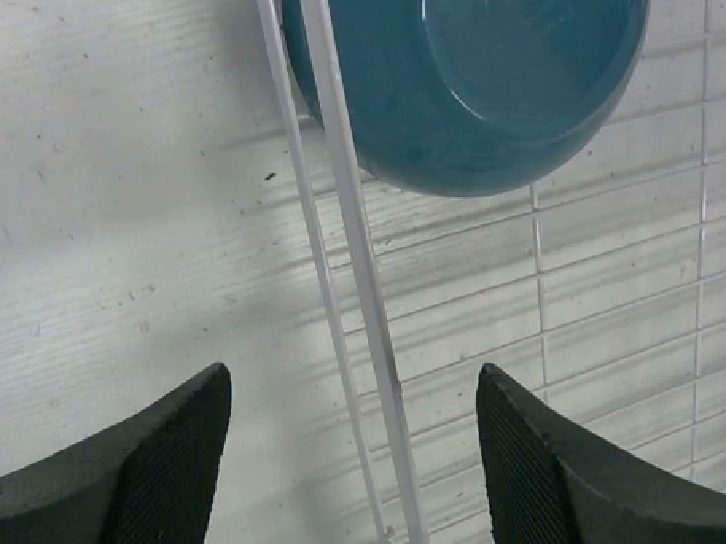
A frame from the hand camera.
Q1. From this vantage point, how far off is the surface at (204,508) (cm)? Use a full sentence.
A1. From where the picture was taken, the surface at (204,508) is about 12.9 cm away.

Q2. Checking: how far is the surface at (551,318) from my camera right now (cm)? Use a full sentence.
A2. Looking through the camera, the surface at (551,318) is about 31.0 cm away.

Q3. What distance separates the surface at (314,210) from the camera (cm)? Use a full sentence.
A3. The surface at (314,210) has a depth from the camera of 25.4 cm.

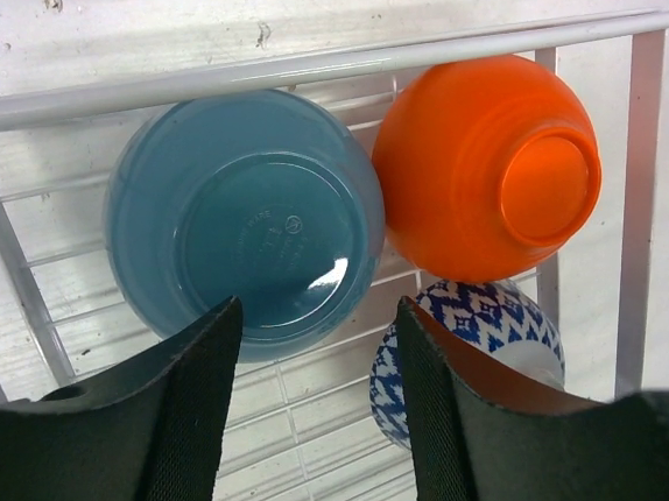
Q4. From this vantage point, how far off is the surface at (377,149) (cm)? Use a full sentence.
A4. From where the picture was taken, the surface at (377,149) is about 20.5 cm away.

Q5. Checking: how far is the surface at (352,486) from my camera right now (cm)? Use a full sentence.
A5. Looking through the camera, the surface at (352,486) is about 32.2 cm away.

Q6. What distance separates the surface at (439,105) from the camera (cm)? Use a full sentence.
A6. The surface at (439,105) has a depth from the camera of 18.5 cm.

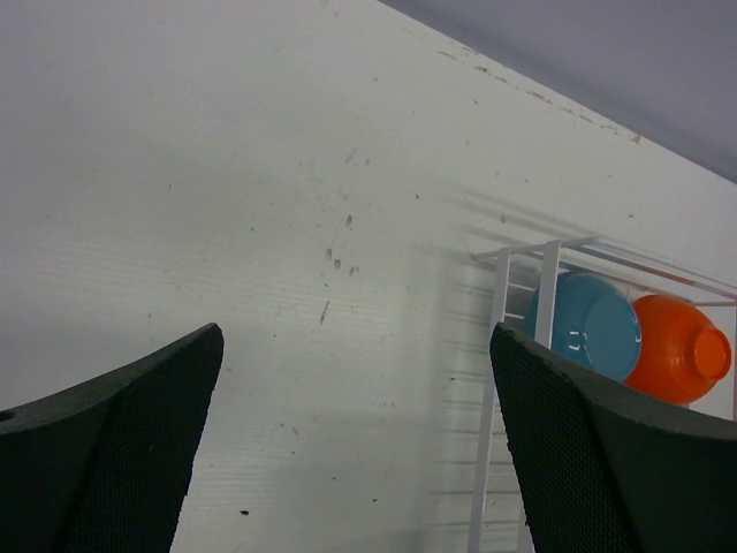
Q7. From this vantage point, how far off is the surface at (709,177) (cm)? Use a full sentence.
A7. From where the picture was taken, the surface at (709,177) is about 59.8 cm away.

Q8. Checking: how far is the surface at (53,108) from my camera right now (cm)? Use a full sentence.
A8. Looking through the camera, the surface at (53,108) is about 29.0 cm away.

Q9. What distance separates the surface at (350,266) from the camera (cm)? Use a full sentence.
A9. The surface at (350,266) has a depth from the camera of 37.2 cm.

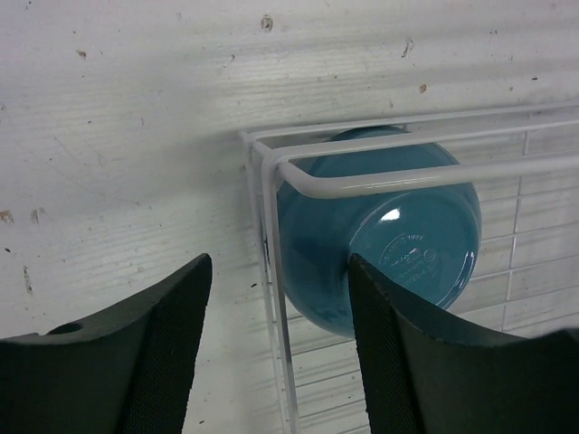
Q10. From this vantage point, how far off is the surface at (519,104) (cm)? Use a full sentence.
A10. From where the picture was taken, the surface at (519,104) is about 25.2 cm away.

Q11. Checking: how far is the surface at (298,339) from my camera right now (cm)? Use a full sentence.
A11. Looking through the camera, the surface at (298,339) is about 26.9 cm away.

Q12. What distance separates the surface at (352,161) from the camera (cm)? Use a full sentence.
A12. The surface at (352,161) has a depth from the camera of 15.4 cm.

